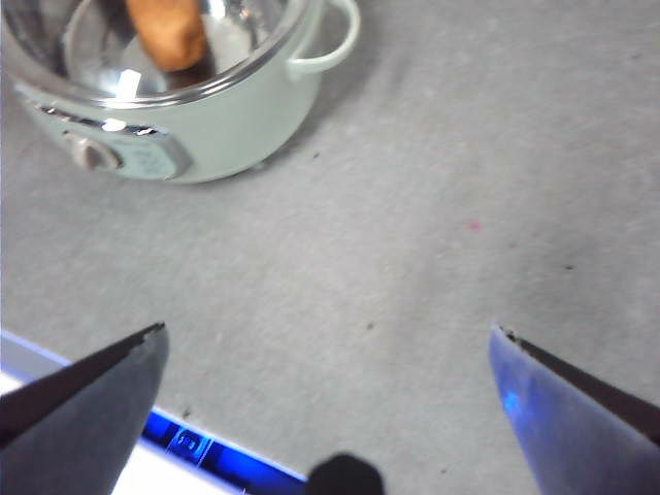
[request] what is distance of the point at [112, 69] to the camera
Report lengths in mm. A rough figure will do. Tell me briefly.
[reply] Measured from the camera, the point at [112, 69] is 416 millimetres away.
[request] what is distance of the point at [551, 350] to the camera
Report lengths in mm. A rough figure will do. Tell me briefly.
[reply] Measured from the camera, the point at [551, 350] is 398 millimetres away.
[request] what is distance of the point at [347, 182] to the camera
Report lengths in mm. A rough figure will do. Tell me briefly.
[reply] Measured from the camera, the point at [347, 182] is 432 millimetres away.
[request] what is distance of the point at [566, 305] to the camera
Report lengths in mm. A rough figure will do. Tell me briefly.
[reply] Measured from the camera, the point at [566, 305] is 409 millimetres away.
